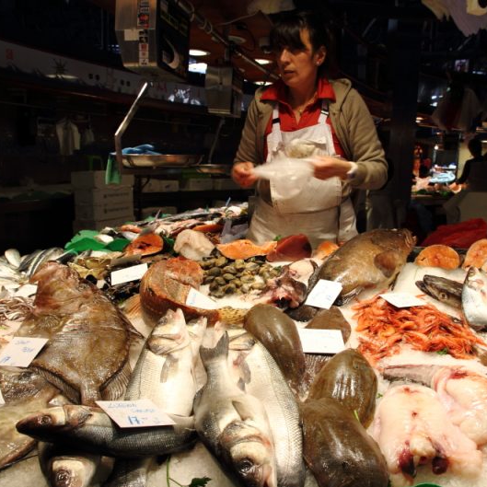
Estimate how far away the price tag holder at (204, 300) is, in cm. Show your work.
Edge pixels: (187, 293), (219, 308)
Physical size ≈ 16.4 cm
Size in pixels = √((219 - 187)² + (308 - 293)²) = 35 px
Focal length ≈ 470 px
Depth = focal length × physical size / size in pixels = 470 × 16.4 / 35 = 220.2 cm
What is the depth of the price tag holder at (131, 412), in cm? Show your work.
Edge pixels: (95, 402), (176, 423)
Physical size ≈ 22.2 cm
Size in pixels = √((176 - 95)² + (423 - 402)²) = 84 px
Depth = focal length × physical size / size in pixels = 470 × 22.2 / 84 = 124.2 cm
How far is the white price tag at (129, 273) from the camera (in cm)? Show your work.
Edge pixels: (110, 279), (147, 270)
Physical size ≈ 21.3 cm
Size in pixels = √((147 - 110)² + (279 - 270)²) = 38 px
Depth = focal length × physical size / size in pixels = 470 × 21.3 / 38 = 263.4 cm
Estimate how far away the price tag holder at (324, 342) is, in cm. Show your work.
Edge pixels: (299, 340), (344, 342)
Physical size ≈ 18.1 cm
Size in pixels = √((344 - 299)² + (342 - 340)²) = 45 px
Depth = focal length × physical size / size in pixels = 470 × 18.1 / 45 = 189.0 cm
